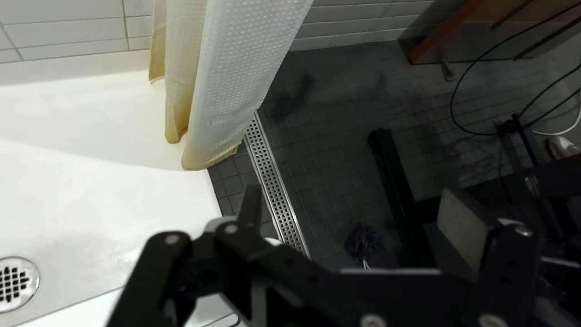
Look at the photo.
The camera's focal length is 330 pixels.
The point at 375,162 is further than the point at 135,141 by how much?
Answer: 26.7 centimetres
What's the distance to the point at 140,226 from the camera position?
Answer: 85.2 centimetres
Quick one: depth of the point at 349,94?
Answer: 124.5 centimetres
